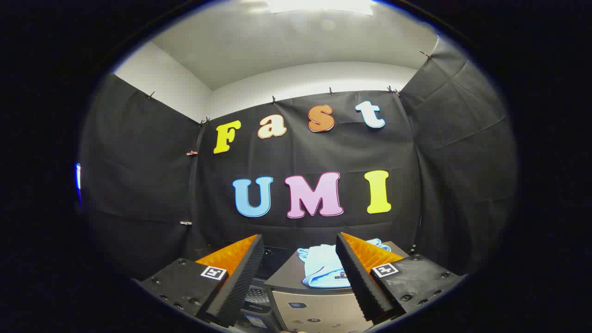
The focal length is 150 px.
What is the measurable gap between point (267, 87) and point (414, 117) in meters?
1.72

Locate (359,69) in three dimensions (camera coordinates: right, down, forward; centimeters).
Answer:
(74.9, -150.4, 137.4)

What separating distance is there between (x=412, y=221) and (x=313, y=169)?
2.371 feet

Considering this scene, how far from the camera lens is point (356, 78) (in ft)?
4.39

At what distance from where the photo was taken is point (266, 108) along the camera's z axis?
44.83 inches

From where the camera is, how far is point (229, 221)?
0.95 meters

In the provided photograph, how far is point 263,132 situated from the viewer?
1073mm

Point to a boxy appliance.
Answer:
(283, 277)

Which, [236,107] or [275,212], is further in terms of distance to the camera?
[236,107]

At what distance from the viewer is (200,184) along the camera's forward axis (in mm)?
1098

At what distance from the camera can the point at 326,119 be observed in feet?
3.17

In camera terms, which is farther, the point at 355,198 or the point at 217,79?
the point at 217,79

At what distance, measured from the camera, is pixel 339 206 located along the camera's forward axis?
81.5cm

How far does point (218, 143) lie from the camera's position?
116.2 cm

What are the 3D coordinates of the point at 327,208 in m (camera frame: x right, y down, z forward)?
(0.154, 0.232, 0.832)

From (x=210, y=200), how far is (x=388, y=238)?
1.28 meters

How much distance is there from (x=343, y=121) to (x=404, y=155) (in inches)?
18.83

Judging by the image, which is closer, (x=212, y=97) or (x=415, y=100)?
(x=415, y=100)

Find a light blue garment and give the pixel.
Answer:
(321,270)
